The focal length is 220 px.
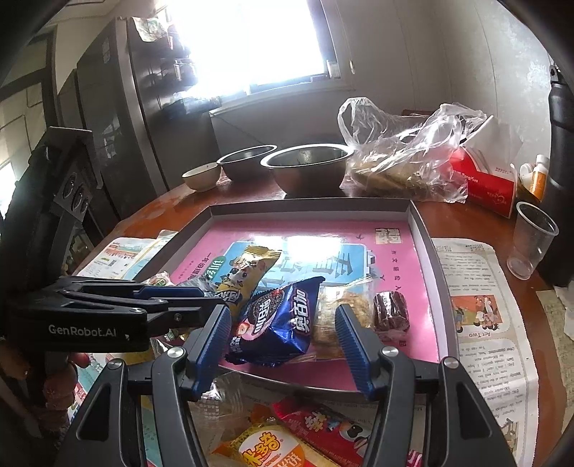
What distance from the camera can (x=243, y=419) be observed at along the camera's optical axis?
0.350 feet

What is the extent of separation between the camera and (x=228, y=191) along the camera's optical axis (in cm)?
51.2

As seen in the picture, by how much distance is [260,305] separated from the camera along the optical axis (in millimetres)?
159

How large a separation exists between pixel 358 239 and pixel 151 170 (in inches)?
38.40

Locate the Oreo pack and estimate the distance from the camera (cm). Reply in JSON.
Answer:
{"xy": [280, 323], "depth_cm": 12.4}

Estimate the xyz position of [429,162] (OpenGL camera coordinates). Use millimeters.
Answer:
(199, 123, -238)

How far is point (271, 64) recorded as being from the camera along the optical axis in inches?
40.16

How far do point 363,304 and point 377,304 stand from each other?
0.036ft

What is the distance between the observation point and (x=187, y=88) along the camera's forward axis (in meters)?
0.854

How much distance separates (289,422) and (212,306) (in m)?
0.086

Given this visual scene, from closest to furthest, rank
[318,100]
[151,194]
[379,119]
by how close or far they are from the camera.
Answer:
[379,119], [151,194], [318,100]

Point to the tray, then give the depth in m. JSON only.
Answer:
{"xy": [420, 240], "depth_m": 0.200}

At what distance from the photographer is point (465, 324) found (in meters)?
0.136

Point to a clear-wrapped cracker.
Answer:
(330,313)

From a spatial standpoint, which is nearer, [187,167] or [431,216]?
[431,216]

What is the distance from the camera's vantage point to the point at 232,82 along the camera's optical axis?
1.114m

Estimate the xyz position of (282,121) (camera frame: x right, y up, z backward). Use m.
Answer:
(-0.014, 0.787, -1.169)

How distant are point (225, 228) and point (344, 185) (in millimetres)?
234

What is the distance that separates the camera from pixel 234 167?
0.503m

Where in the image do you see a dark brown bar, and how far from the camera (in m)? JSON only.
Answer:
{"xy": [391, 311], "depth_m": 0.133}
